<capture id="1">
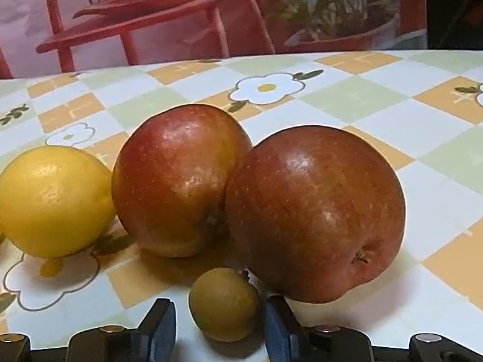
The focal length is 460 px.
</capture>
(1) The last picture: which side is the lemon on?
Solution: left
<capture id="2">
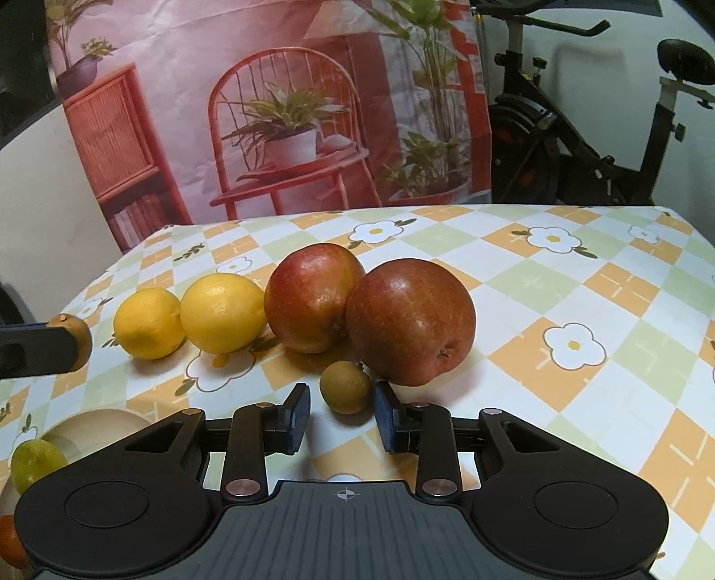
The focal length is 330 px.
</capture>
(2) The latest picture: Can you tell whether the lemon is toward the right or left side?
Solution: left
